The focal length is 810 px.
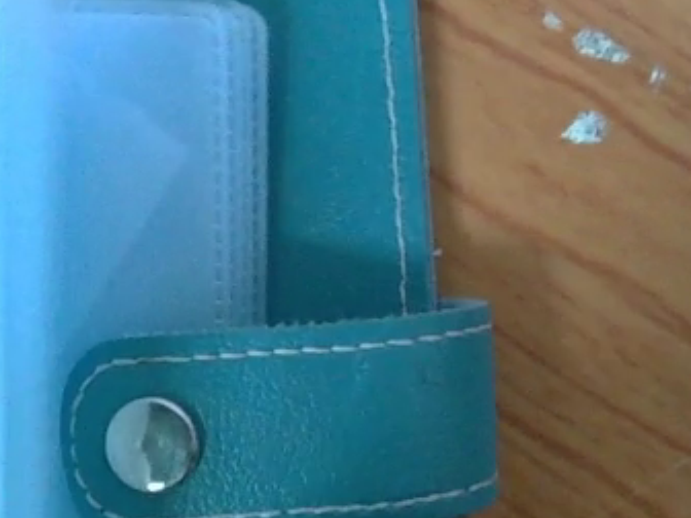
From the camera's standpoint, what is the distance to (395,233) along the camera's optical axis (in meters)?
0.089

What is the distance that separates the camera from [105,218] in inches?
3.28

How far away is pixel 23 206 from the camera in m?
0.080

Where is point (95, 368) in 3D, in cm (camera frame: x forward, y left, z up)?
(8.0, 2.5, -1.1)

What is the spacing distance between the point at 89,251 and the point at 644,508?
2.65 inches

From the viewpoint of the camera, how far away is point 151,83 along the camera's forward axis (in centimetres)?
8.5

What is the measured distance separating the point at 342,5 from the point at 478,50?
16 mm

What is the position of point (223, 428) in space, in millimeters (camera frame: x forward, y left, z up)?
(79, 12, -17)

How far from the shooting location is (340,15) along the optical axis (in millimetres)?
90

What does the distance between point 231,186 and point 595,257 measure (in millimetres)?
41

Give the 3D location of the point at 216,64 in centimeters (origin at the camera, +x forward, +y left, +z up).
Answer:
(8.7, 1.4, 2.0)

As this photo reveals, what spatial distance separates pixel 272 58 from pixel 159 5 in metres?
0.013

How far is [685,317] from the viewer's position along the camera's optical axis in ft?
0.288

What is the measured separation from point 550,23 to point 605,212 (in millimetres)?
22

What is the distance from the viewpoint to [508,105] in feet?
0.303

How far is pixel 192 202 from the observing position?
0.086 m

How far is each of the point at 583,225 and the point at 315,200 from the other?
1.19 inches

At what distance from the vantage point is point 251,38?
0.291ft
